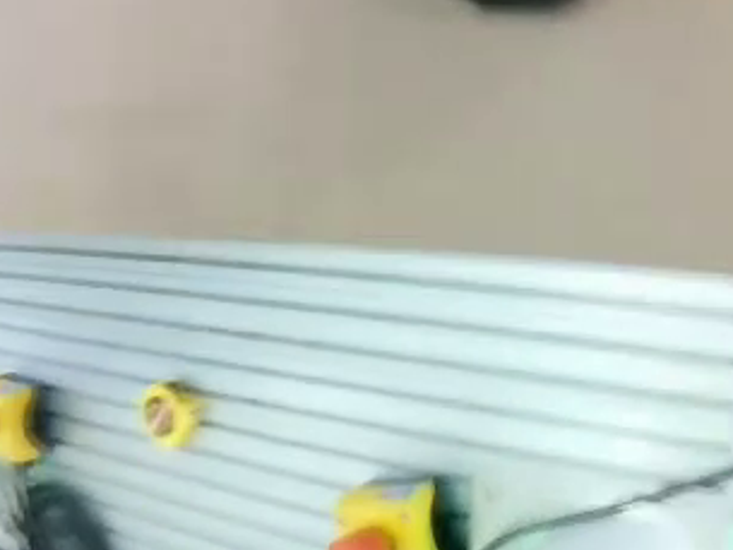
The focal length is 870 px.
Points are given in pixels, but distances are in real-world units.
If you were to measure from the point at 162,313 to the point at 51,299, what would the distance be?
0.538 feet

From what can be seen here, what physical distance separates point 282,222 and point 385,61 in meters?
0.119

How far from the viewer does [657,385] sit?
55.8 centimetres

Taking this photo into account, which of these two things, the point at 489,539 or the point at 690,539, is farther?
the point at 489,539

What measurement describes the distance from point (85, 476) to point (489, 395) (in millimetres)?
499

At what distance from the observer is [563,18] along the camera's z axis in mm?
413

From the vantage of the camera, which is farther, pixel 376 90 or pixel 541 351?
pixel 541 351

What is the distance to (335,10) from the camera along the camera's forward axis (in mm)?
479

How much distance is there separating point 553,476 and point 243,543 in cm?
33.1

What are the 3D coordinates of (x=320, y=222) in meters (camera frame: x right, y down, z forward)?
(-0.027, -0.031, 0.510)

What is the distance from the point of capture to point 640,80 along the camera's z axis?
1.312ft

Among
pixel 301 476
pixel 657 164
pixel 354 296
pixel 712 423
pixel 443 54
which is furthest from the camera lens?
pixel 301 476

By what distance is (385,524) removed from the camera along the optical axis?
62.1cm

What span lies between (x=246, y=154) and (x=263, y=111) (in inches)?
1.17

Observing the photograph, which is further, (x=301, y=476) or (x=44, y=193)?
(x=301, y=476)

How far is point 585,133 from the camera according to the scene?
1.375ft

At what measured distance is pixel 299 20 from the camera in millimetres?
492

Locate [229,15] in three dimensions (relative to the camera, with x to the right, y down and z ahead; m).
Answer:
(-0.083, -0.160, 0.518)

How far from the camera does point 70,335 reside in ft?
2.854

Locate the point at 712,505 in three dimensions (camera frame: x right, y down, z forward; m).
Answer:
(0.234, 0.151, 0.543)

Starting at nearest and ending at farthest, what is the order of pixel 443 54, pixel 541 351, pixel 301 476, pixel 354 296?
pixel 443 54
pixel 541 351
pixel 354 296
pixel 301 476

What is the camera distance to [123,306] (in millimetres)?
817

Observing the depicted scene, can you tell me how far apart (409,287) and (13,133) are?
1.086ft
